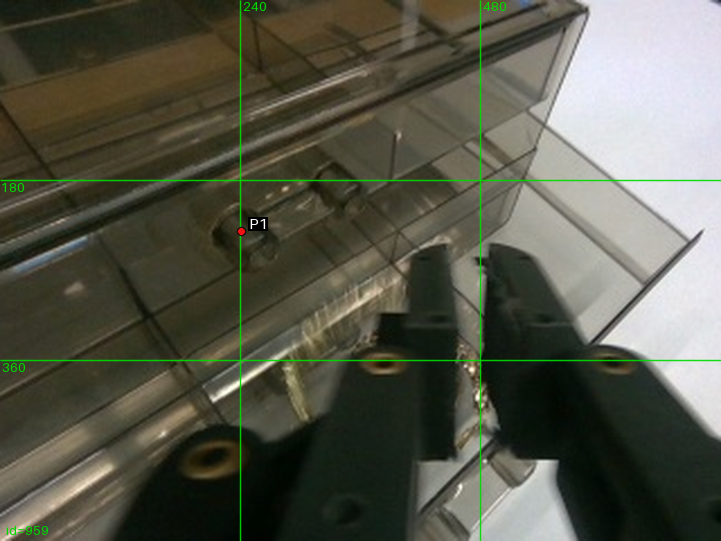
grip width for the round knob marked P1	1.4 cm
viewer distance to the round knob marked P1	10.3 cm
